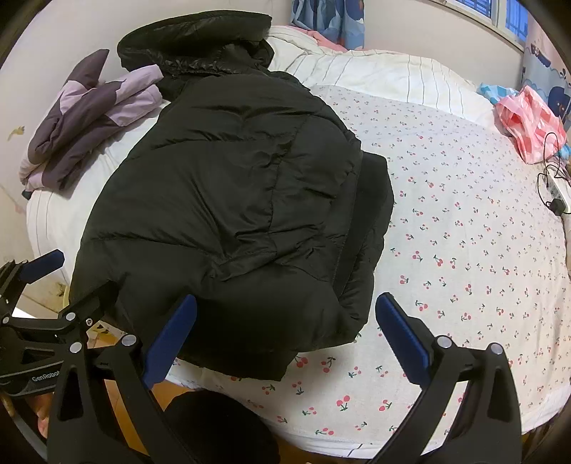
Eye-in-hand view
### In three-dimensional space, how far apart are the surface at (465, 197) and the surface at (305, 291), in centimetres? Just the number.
36.8

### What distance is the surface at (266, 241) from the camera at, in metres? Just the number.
0.147

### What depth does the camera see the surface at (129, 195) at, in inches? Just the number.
5.6

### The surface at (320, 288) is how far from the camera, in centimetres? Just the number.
15.4

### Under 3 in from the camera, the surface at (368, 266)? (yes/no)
No

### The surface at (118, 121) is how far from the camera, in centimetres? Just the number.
29.5

